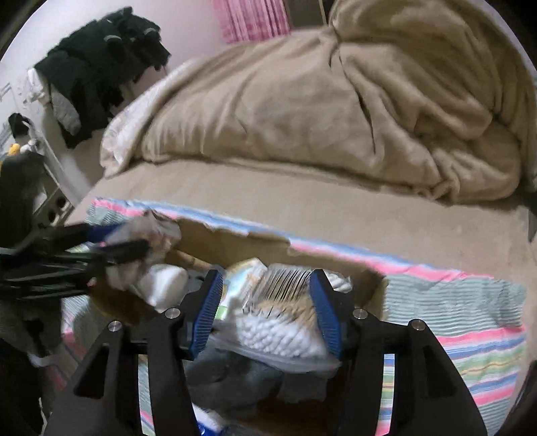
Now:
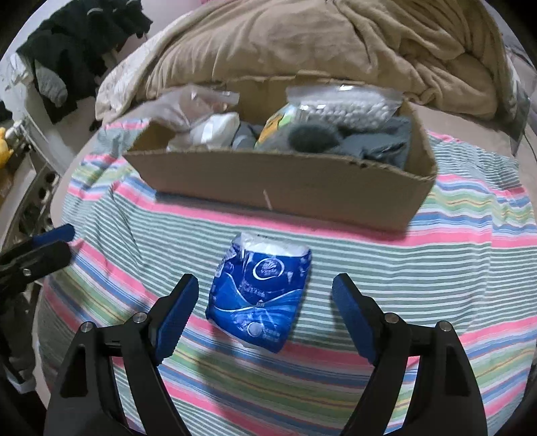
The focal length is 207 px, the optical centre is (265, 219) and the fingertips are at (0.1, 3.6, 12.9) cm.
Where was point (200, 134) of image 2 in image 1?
[150, 289]
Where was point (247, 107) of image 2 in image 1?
[204, 248]
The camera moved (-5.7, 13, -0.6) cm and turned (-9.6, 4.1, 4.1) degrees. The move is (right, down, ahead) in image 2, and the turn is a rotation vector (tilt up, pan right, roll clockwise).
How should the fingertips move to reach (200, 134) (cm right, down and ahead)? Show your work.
In image 1: (150, 289)
Lens distortion: too large to triangulate
Depth by eye ≈ 17.3 cm
Right of the camera ≈ -6.0 cm
Down from the camera ≈ -7.9 cm
From the fingertips = (right, down, depth) - fingertips = (-6.0, -7.9, 17.3) - (0.1, 3.6, 12.9) = (-6.1, -11.5, 4.4) cm
Is that point where the fingertips would close? no
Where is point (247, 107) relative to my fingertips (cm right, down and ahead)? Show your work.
In image 1: (204, 248)
Lens distortion: too large to triangulate
Depth by eye ≈ 21.4 cm
Right of the camera ≈ -2.1 cm
Down from the camera ≈ -13.0 cm
From the fingertips = (right, down, depth) - fingertips = (-2.1, -13.0, 21.4) - (0.1, 3.6, 12.9) = (-2.2, -16.6, 8.5) cm
Is that point where the fingertips would close? no
